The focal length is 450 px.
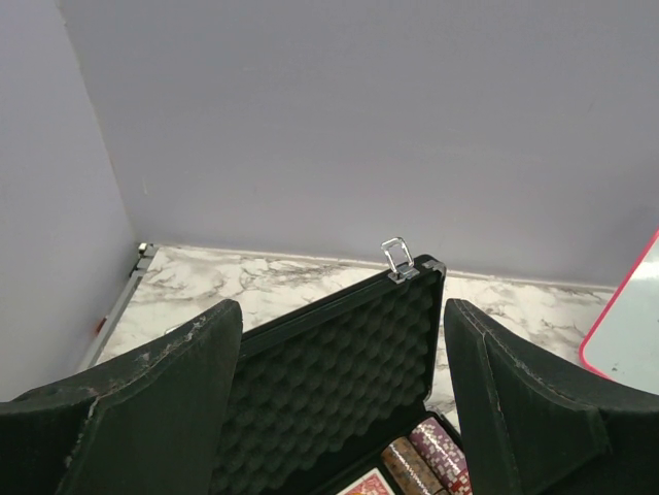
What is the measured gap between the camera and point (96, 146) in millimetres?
649

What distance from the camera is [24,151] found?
0.51 metres

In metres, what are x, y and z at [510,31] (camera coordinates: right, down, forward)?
(0.217, -0.259, 0.517)

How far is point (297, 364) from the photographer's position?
0.40 metres

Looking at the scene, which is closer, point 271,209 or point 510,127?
point 510,127

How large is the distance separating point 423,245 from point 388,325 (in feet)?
1.07

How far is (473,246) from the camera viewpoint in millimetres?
738

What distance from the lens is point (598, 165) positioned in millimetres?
618

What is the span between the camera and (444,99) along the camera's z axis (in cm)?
57.9

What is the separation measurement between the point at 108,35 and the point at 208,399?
0.59m

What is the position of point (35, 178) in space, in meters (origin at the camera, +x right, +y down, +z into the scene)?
(-0.331, -0.077, 0.531)

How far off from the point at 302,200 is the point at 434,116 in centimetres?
23.9

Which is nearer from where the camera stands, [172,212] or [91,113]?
[91,113]

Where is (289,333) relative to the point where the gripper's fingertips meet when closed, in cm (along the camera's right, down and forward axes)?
(-3.7, 4.9, 21.7)

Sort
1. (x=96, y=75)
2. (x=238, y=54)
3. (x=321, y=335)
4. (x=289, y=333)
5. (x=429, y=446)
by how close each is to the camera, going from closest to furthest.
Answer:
(x=289, y=333)
(x=321, y=335)
(x=429, y=446)
(x=238, y=54)
(x=96, y=75)

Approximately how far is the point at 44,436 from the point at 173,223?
742 millimetres

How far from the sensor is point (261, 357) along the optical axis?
0.37 metres

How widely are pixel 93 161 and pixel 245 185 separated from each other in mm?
207

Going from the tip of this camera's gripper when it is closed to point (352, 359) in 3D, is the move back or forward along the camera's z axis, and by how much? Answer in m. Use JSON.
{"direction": "forward", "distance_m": 0.289}

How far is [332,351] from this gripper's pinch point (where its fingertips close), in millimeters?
277

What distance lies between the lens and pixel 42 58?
1.734ft

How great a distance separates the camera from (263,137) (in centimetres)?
64.3

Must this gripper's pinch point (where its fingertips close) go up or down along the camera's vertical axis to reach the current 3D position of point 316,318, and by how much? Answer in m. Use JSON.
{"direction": "down", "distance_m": 0.039}

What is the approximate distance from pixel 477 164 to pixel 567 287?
1.005ft

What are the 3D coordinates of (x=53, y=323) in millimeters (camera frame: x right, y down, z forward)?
(-344, 95, 583)

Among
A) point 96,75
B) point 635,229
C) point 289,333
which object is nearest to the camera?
point 289,333

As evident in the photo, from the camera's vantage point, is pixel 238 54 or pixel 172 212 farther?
pixel 172 212
